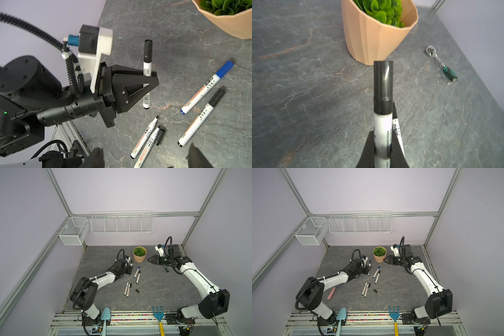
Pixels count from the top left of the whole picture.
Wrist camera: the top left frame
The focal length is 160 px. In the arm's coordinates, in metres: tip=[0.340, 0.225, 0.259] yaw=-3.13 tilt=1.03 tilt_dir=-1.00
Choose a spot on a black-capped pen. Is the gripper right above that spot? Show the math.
Black-capped pen: pixel (147, 67)
Where the gripper would land: (240, 136)
Gap right in the picture ≈ -0.090 m
Gap up in the picture ≈ 0.104 m
Picture right, in the arm's axes = (cos(yaw), sin(yaw)) = (cos(-3.13), sin(-3.13)) = (-1.000, -0.012)
Picture up, in the arm's axes = (-sin(yaw), cos(yaw)) = (0.012, -1.000)
Move = gap right × picture right + gap up × picture up = -0.090 × (-1.000, -0.012) + 0.104 × (0.012, -1.000) = (0.091, -0.103) m
Goal = tip + move = (0.340, 0.225) + (0.091, -0.103) = (0.431, 0.122) m
Distance to move = √(0.091² + (-0.103)²) = 0.137 m
Lined up (within 0.02 m)? 0.137 ≥ 0.02, so no
